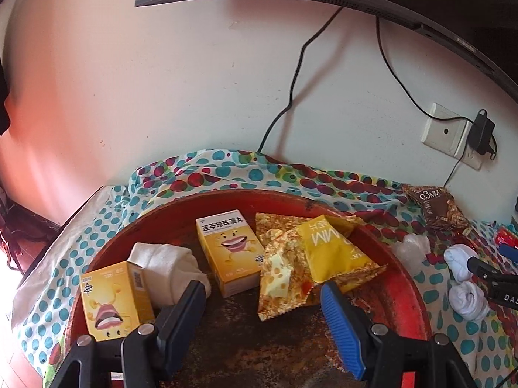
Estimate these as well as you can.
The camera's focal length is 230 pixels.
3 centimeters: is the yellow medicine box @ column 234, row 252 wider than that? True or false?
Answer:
True
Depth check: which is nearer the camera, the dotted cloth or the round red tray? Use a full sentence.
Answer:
Of the dotted cloth and the round red tray, the one in front from the camera's view is the round red tray.
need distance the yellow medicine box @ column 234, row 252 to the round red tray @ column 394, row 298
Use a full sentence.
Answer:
distance from the yellow medicine box @ column 234, row 252 to the round red tray @ column 394, row 298 is roughly 18 centimeters
